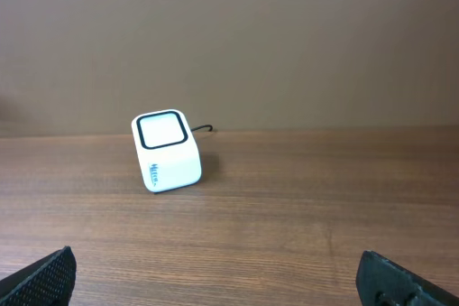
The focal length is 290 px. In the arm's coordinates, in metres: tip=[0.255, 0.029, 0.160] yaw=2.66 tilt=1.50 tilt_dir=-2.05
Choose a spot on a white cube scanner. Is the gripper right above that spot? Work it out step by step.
White cube scanner: pixel (168, 153)
Spot straight below the gripper: below the picture
Gap right in the picture ≈ -0.080 m
Gap up in the picture ≈ 0.313 m
Picture right, in the arm's axes = (cos(yaw), sin(yaw)) = (cos(2.66), sin(2.66)) = (-0.886, 0.463)
Picture up, in the arm's axes = (-sin(yaw), cos(yaw)) = (-0.463, -0.886)
Move = gap right * picture right + gap up * picture up = -0.080 * (-0.886, 0.463) + 0.313 * (-0.463, -0.886) = (-0.074, -0.314) m
New position = tip + move = (0.255, 0.029) + (-0.074, -0.314) = (0.181, -0.285) m
Length of the move = sqrt((-0.074)^2 + (-0.314)^2) = 0.323 m
Lined up (within 0.02 m)? 0.323 >= 0.02, so no
